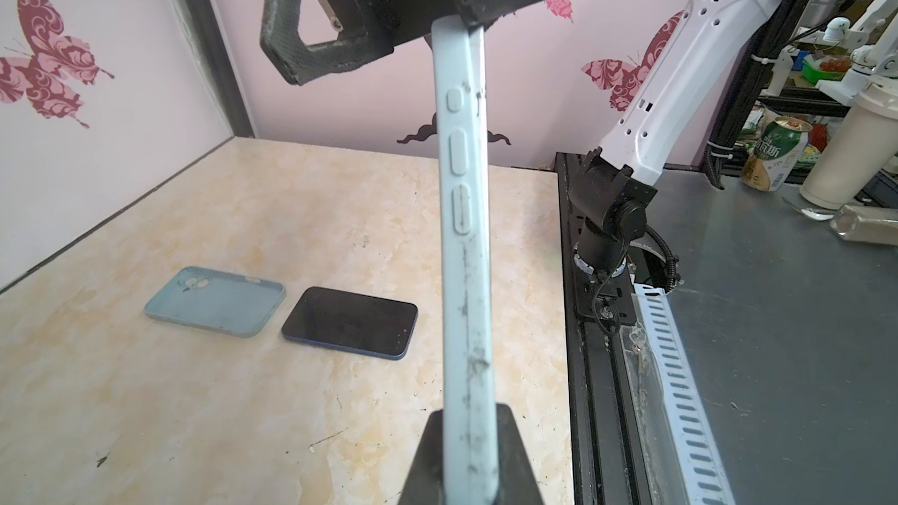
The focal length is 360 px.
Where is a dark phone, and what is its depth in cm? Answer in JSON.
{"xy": [347, 322], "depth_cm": 42.2}
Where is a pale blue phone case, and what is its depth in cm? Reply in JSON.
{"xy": [208, 299], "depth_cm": 45.0}
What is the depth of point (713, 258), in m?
0.52
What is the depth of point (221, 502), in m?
0.29
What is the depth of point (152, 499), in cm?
29.4
